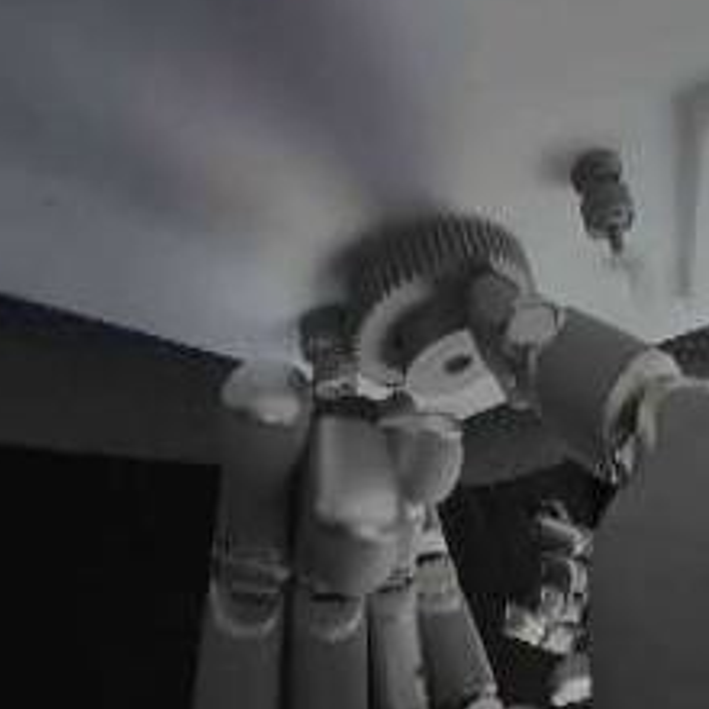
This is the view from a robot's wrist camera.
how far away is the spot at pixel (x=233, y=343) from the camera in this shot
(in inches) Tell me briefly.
The depth is 6.4 inches.
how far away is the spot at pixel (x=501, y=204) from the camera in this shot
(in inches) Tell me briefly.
The depth is 4.5 inches.
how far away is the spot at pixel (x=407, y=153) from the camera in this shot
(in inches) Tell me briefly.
The depth is 3.9 inches.
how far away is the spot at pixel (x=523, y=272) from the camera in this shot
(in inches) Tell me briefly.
The depth is 4.7 inches.
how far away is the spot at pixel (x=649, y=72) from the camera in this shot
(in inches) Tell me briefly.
The depth is 2.9 inches.
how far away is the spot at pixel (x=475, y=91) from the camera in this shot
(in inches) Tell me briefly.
The depth is 3.3 inches.
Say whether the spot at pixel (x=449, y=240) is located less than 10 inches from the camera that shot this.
yes
